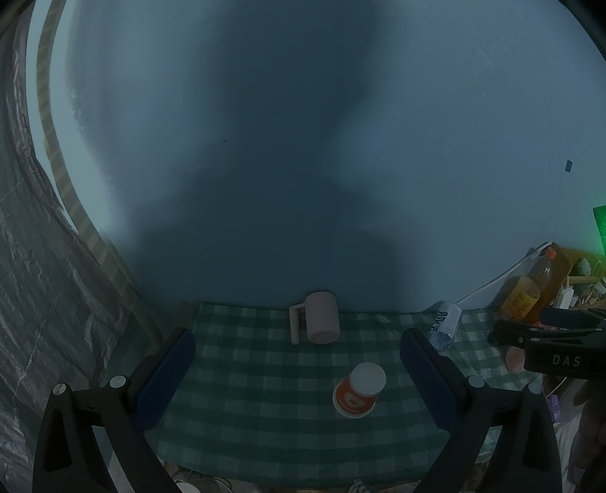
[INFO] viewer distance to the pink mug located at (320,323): 18.9 in
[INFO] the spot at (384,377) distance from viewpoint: 13.5 in
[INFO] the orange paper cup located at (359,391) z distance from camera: 12.8 in
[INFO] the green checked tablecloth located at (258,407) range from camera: 15.1 in
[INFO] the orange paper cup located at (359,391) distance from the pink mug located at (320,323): 6.9 in
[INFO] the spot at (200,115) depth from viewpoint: 12.7 in
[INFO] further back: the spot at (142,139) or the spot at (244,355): the spot at (244,355)
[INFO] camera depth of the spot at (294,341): 19.6 in
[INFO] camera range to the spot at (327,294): 20.9 in
